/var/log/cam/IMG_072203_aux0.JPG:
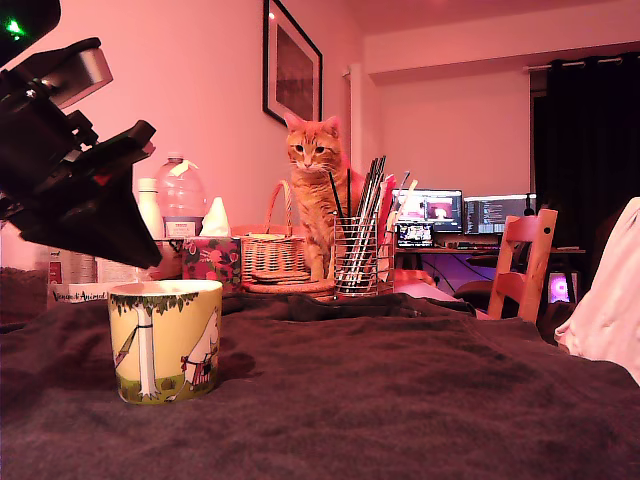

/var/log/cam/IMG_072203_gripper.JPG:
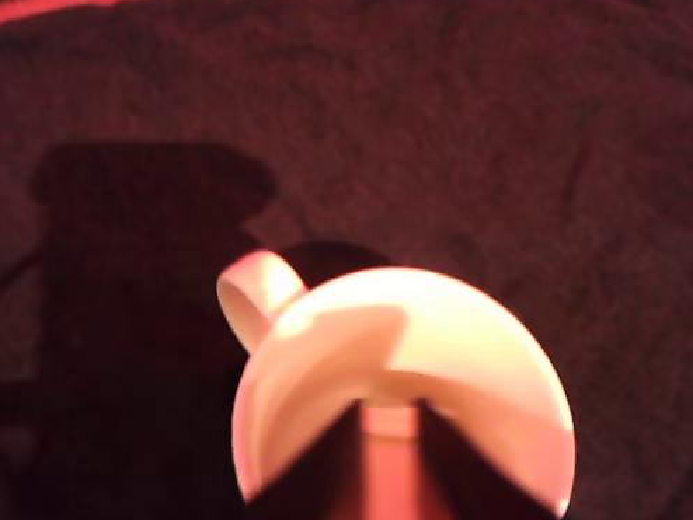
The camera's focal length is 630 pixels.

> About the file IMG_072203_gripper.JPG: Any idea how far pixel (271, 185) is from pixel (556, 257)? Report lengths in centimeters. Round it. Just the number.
12
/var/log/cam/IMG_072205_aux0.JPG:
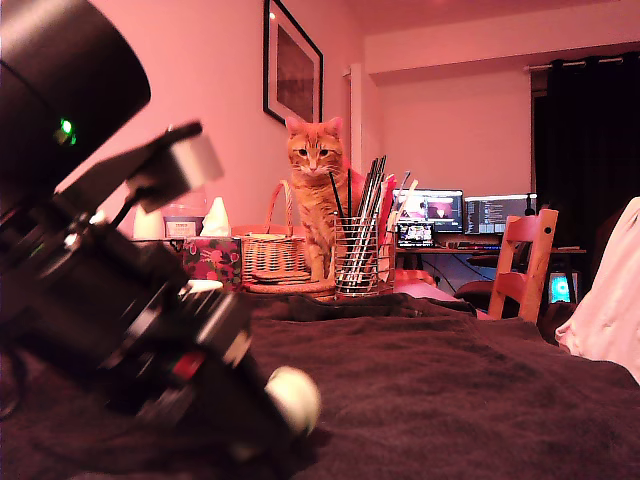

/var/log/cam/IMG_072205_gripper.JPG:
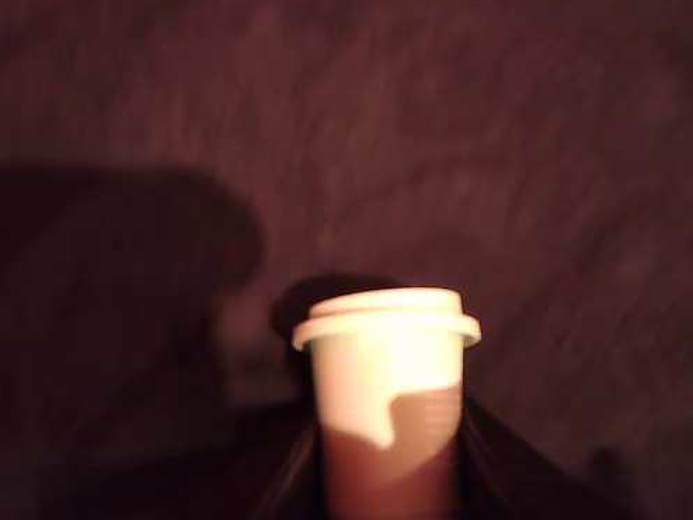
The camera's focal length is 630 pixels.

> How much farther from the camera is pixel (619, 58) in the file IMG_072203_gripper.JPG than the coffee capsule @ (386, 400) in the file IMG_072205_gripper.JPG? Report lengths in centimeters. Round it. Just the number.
23
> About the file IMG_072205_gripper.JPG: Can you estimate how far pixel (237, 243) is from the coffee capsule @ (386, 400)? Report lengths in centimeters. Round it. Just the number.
7
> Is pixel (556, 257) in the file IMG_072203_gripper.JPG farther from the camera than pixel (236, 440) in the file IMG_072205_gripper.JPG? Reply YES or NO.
YES
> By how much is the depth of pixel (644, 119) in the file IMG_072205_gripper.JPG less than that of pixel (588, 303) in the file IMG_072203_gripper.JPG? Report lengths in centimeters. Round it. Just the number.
7
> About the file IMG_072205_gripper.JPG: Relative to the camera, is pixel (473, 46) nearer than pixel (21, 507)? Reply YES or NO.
NO
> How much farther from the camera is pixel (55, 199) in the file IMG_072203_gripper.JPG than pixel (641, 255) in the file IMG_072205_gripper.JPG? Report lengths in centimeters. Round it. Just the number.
9
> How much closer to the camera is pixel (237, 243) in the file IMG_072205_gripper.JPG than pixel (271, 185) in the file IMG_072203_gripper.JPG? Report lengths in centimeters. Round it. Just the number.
11
